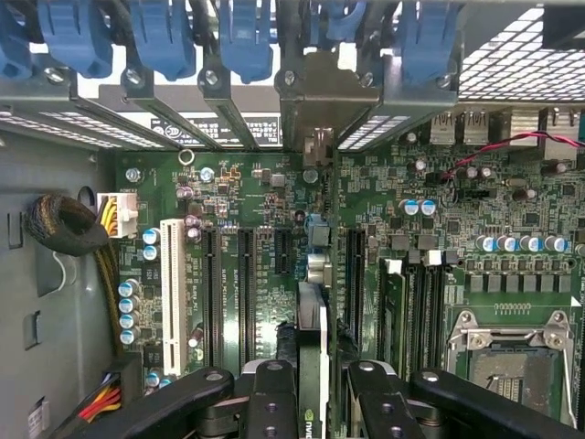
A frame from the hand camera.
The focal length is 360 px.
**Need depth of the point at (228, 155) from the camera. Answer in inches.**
8.0 in

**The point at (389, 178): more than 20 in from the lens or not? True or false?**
False

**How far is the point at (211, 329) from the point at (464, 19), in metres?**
0.187 m

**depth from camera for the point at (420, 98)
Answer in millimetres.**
95 mm

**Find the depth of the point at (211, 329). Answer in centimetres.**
20.8 cm

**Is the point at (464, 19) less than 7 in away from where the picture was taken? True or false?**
True

